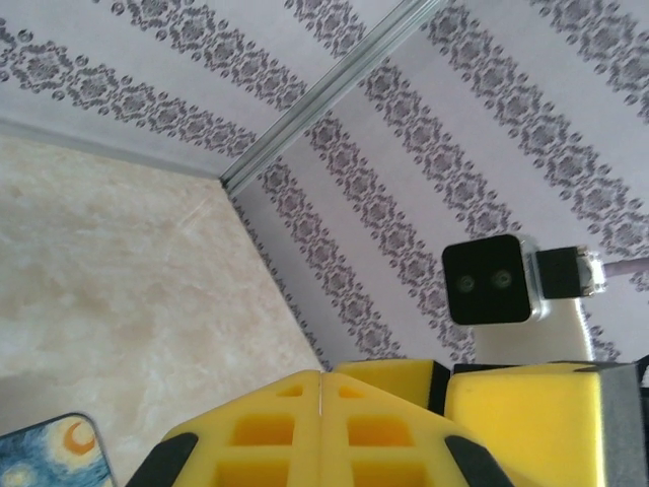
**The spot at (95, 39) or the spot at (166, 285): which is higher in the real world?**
The spot at (95, 39) is higher.

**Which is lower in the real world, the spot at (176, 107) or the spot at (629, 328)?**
The spot at (176, 107) is lower.

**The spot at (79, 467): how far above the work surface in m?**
It's 0.075 m up.

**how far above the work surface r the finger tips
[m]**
The tips are 0.294 m up.

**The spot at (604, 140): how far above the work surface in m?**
It's 0.525 m up.

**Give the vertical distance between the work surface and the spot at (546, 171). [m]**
Its height is 0.446 m.

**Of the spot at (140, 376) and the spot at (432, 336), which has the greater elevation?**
It's the spot at (432, 336).

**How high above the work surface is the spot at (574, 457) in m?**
Its height is 0.330 m.

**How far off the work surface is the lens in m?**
The camera is at 0.347 m.

